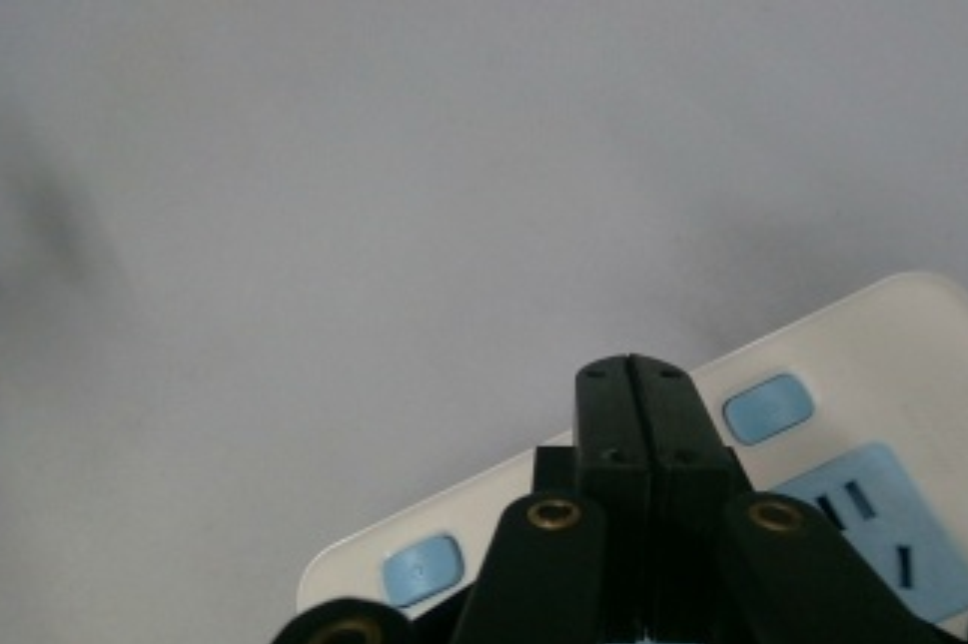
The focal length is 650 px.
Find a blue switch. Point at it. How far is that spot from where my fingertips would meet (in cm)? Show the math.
Where the fingertips would meet: pixel (610, 397), depth ≈ 11.2 cm
Blue switch: pixel (765, 408), depth ≈ 14.1 cm
Forward = object depth - fingertip depth = 14.1 - 11.2 = 2.9 cm
Right of the fingertips ≈ 3.6 cm
Down from the fingertips ≈ 0.4 cm
Straight-line distance = √(forward² + right² + down²) = √(2.9² + 3.6² + 0.4²) = 4.6 cm
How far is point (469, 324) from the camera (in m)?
0.20
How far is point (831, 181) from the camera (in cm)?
18.9
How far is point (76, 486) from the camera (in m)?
0.22
